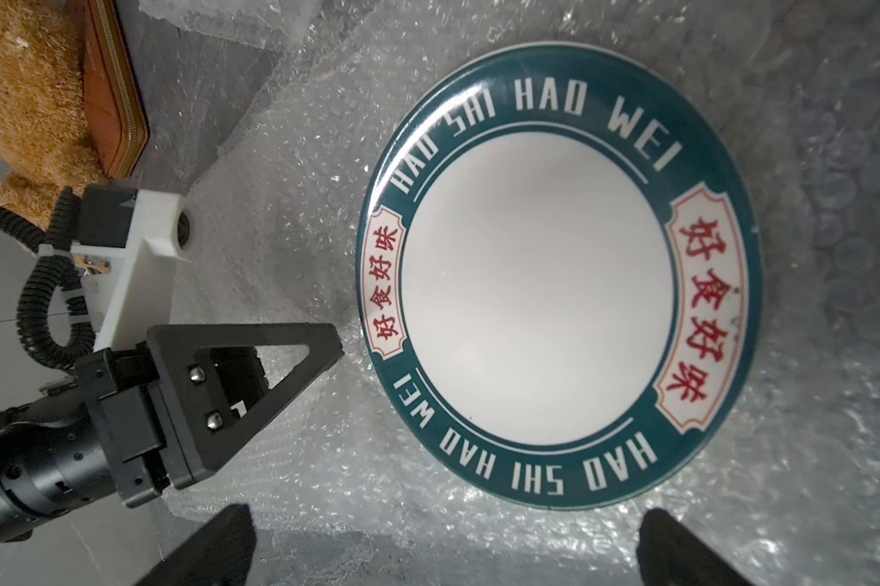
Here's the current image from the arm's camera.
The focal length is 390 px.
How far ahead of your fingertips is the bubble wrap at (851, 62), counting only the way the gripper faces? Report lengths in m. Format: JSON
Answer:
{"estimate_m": 0.069}
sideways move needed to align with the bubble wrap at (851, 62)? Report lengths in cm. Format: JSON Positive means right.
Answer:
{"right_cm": 11.4}
